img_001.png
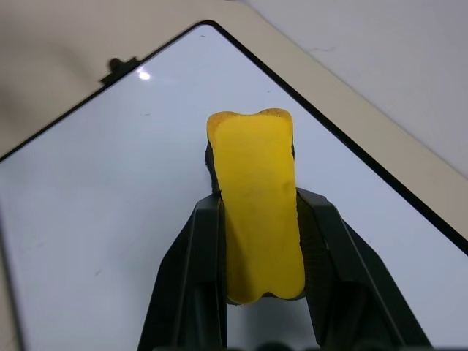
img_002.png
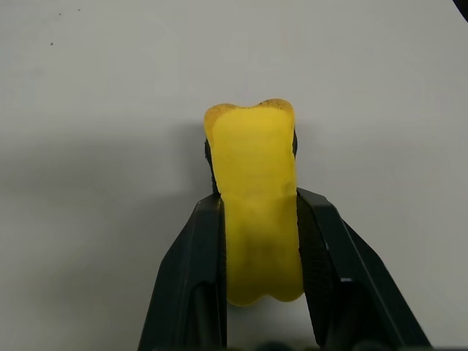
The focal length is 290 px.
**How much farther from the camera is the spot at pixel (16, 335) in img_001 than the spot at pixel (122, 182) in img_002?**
35 millimetres

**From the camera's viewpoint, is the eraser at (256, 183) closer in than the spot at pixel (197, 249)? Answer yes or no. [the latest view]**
no

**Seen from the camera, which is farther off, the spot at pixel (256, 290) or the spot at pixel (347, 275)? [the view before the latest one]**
the spot at pixel (256, 290)

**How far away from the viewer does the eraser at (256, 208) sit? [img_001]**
91 millimetres

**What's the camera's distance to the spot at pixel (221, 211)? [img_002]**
85 millimetres

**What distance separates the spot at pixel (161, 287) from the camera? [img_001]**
63 millimetres

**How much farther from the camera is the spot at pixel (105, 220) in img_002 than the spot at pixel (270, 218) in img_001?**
23 millimetres

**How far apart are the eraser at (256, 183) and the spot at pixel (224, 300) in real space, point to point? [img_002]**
38 millimetres

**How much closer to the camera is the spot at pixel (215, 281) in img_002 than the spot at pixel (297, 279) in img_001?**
23 millimetres

